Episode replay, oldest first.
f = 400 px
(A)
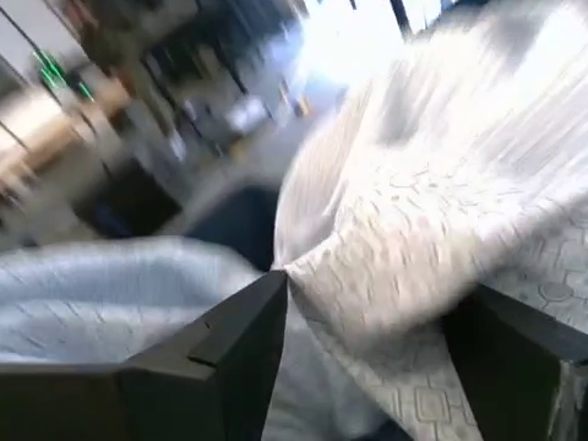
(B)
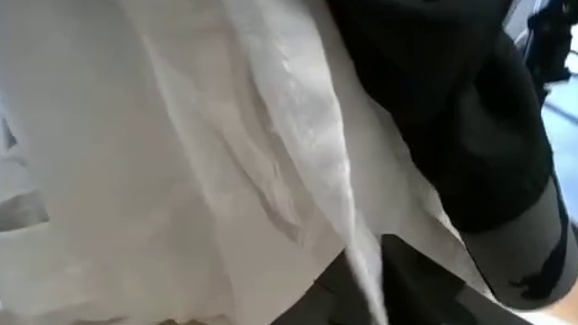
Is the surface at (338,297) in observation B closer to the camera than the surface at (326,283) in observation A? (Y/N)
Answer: Y
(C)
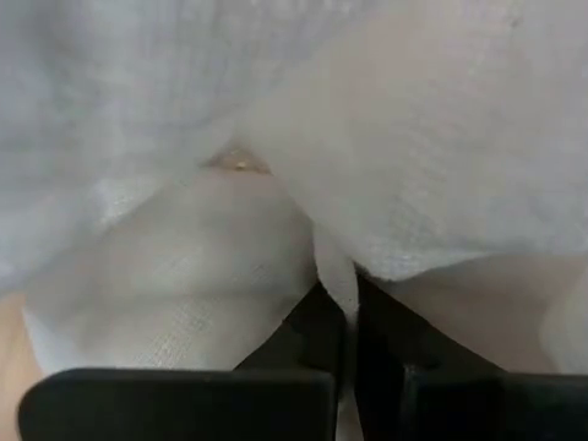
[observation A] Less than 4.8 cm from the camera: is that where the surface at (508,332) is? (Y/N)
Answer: N
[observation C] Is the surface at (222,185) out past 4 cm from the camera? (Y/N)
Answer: Y
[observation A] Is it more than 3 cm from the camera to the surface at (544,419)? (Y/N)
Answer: Y
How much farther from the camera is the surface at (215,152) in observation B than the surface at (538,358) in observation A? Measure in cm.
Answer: 7.3 cm
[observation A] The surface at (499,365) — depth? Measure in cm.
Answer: 7.2 cm
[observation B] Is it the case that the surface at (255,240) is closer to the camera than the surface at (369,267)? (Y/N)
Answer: N
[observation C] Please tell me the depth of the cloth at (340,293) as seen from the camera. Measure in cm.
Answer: 8.9 cm
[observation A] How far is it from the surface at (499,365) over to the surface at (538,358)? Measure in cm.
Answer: 1.3 cm
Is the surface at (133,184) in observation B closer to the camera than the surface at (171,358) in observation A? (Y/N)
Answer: N
